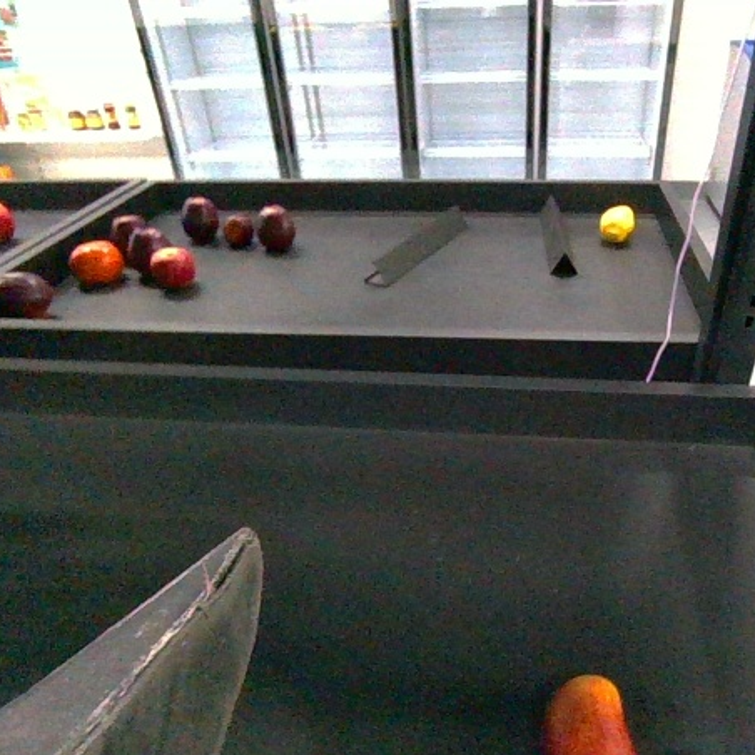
In which lateral direction, left or right, does the elongated red fruit located at (588, 750) sit relative to the gripper?
A) right
B) left
A
From the wrist camera's point of view, how high or low is the elongated red fruit located at (588, 750) relative to the gripper's aim?
A) down: 351 mm
B) up: 351 mm
A
